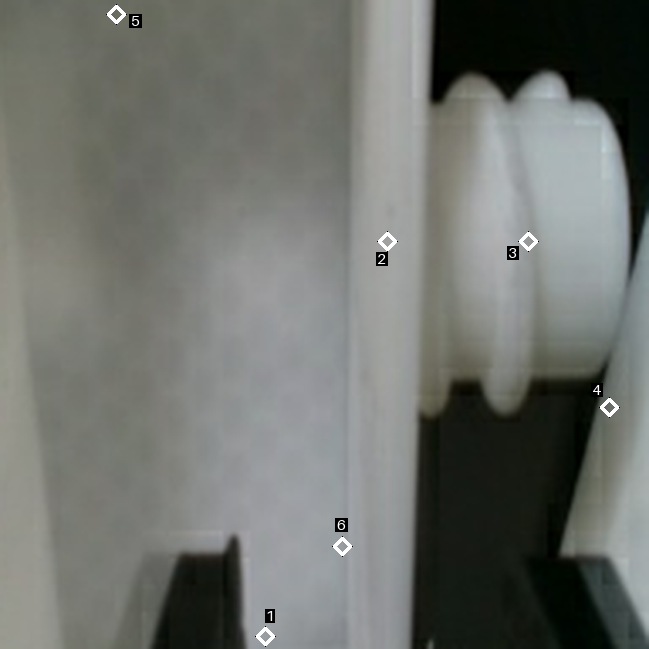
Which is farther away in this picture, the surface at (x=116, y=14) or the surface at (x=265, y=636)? surface at (x=265, y=636)
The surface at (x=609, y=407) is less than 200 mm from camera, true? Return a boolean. true
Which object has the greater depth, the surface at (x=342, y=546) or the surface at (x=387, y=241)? surface at (x=342, y=546)
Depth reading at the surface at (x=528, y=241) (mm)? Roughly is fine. 58
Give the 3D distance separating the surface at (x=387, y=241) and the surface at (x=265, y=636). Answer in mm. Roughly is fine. 76
